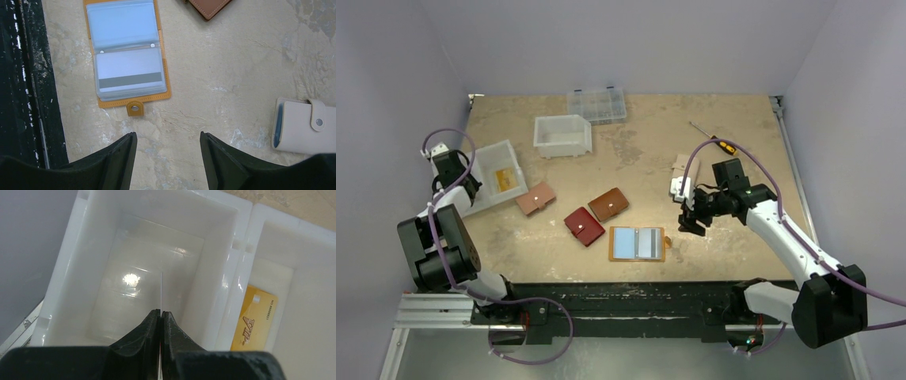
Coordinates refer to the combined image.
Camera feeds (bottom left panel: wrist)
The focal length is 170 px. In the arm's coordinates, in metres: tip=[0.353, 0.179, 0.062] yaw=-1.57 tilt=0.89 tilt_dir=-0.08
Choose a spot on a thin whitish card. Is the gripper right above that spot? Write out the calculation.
Thin whitish card: at (161, 291)
Spot straight below the gripper: (159, 309)
Gap right in the image ≈ 0.002 m
Gap up in the image ≈ 0.020 m
Image right, in the arm's axes = (cos(yaw), sin(yaw)) = (cos(-1.57), sin(-1.57)) = (0.001, -1.000)
Image up, in the arm's axes = (-sin(yaw), cos(yaw)) = (1.000, 0.001)
Move = gap right · image right + gap up · image up = 0.002 · (0.001, -1.000) + 0.020 · (1.000, 0.001) = (0.020, -0.002) m
Goal = tip + move = (0.353, 0.179) + (0.020, -0.002) = (0.373, 0.177) m
Length of the move = √(0.020² + (-0.002)²) = 0.02010 m
Lined up (within 0.02 m)? 0.02010 ≥ 0.02, so no
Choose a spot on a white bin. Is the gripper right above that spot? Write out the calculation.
White bin: at (235, 260)
Spot straight below the gripper: (159, 309)
Gap right in the image ≈ 0.052 m
Gap up in the image ≈ 0.042 m
Image right, in the arm's axes = (cos(yaw), sin(yaw)) = (cos(-1.57), sin(-1.57)) = (0.001, -1.000)
Image up, in the arm's axes = (-sin(yaw), cos(yaw)) = (1.000, 0.001)
Move = gap right · image right + gap up · image up = 0.052 · (0.001, -1.000) + 0.042 · (1.000, 0.001) = (0.042, -0.052) m
Goal = tip + move = (0.353, 0.179) + (0.042, -0.052) = (0.395, 0.127) m
Length of the move = √(0.042² + (-0.052)²) = 0.067 m
Lined up (within 0.02 m)? 0.067 ≥ 0.02, so no
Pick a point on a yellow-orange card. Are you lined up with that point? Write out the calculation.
Yellow-orange card: at (255, 318)
Spot straight below the gripper: (159, 309)
Gap right in the image ≈ 0.115 m
Gap up in the image ≈ -0.012 m
Image right, in the arm's axes = (cos(yaw), sin(yaw)) = (cos(-1.57), sin(-1.57)) = (0.001, -1.000)
Image up, in the arm's axes = (-sin(yaw), cos(yaw)) = (1.000, 0.001)
Move = gap right · image right + gap up · image up = 0.115 · (0.001, -1.000) + (-0.012) · (1.000, 0.001) = (-0.012, -0.115) m
Goal = tip + move = (0.353, 0.179) + (-0.012, -0.115) = (0.341, 0.064) m
Length of the move = √((-0.012)² + (-0.115)²) = 0.116 m
Lined up (within 0.02 m)? 0.116 ≥ 0.02, so no
